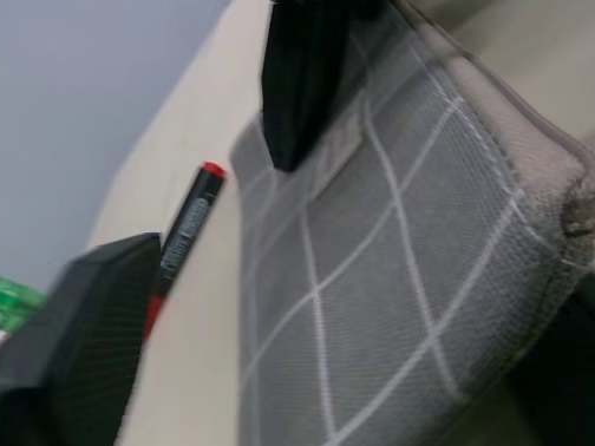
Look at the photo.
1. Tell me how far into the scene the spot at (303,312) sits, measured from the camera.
13.1cm.
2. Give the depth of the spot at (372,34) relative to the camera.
16.3cm.
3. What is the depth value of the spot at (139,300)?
8.5cm.
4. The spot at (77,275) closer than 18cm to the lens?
Yes.
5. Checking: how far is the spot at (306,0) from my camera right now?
17.1cm.
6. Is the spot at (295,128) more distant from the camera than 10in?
No.
